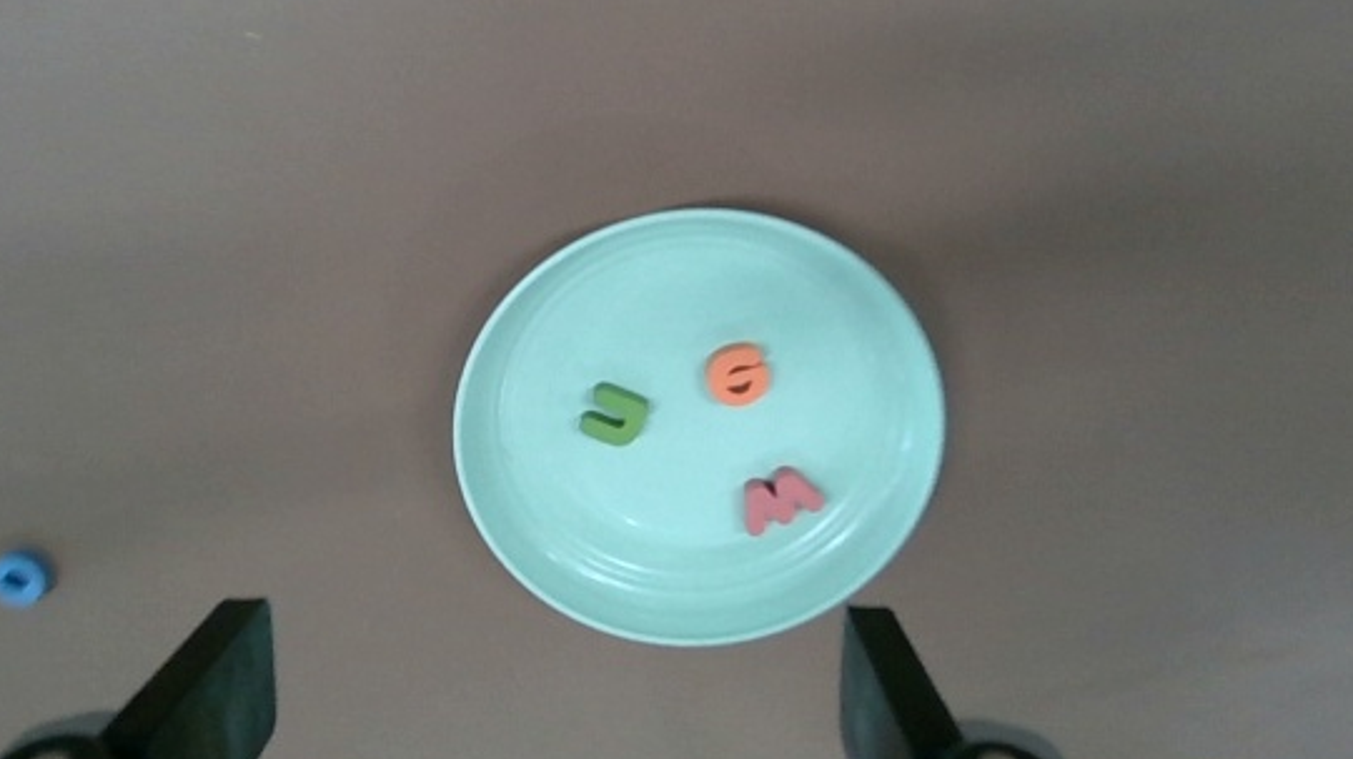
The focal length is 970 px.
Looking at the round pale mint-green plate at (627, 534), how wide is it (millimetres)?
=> 197
